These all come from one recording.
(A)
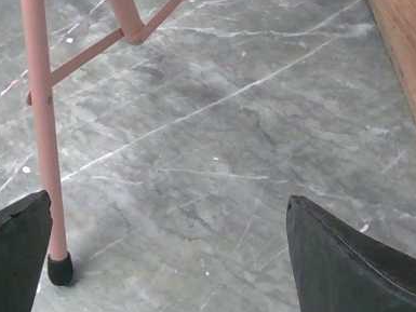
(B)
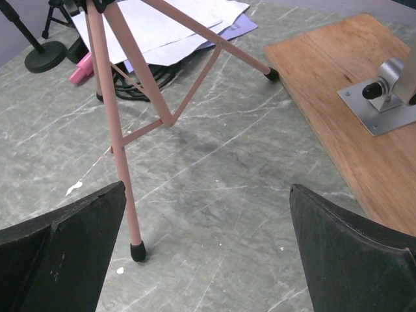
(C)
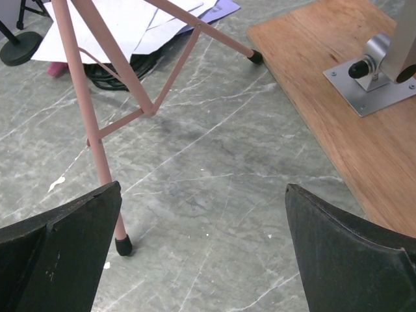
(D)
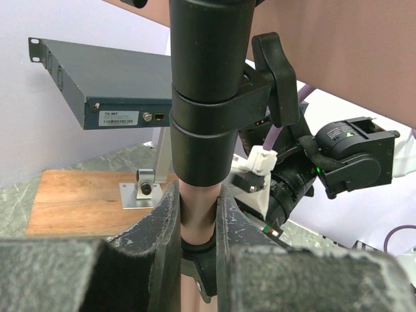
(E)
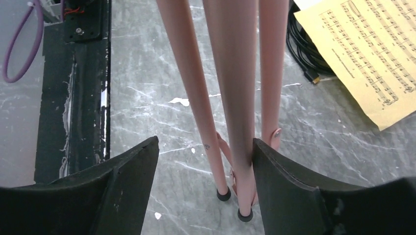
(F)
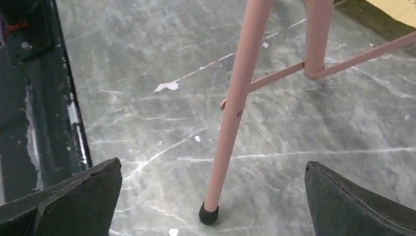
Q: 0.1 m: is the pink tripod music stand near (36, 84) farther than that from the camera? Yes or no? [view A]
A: Yes
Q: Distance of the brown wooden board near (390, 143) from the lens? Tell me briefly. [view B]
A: 0.382 m.
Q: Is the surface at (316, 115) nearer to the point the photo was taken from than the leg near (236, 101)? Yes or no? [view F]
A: No
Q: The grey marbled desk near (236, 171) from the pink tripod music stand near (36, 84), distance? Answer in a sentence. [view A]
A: It comes to 0.179 m.
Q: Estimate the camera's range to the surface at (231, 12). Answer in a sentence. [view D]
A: I'd say 0.071 m.
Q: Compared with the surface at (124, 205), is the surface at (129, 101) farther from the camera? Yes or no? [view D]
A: No
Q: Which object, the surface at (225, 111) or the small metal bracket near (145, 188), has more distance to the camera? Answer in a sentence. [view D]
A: The small metal bracket near (145, 188) sits farther back.
